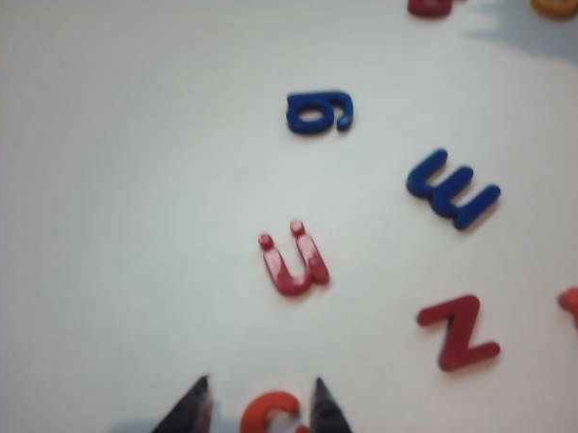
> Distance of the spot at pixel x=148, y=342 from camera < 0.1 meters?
no
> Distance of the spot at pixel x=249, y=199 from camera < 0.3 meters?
yes
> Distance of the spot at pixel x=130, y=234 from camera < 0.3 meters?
yes
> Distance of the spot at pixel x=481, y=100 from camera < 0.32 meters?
yes
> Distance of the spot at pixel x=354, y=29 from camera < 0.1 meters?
no
